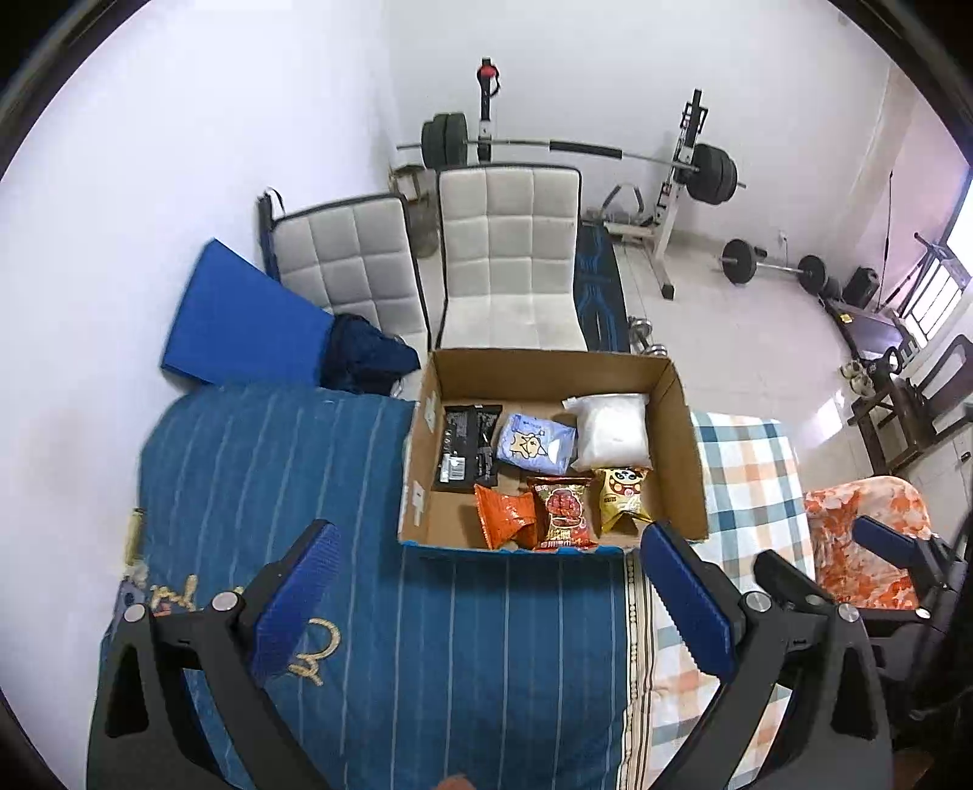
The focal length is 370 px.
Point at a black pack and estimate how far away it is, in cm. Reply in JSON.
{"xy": [464, 444], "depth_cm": 50.5}
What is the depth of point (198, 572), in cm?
39.9
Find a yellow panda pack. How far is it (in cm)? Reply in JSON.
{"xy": [624, 490], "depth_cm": 43.6}
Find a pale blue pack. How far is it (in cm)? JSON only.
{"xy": [536, 442], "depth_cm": 48.7}
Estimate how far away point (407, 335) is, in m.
1.050
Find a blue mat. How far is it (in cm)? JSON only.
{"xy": [236, 316], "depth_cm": 64.7}
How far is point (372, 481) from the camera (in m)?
0.497
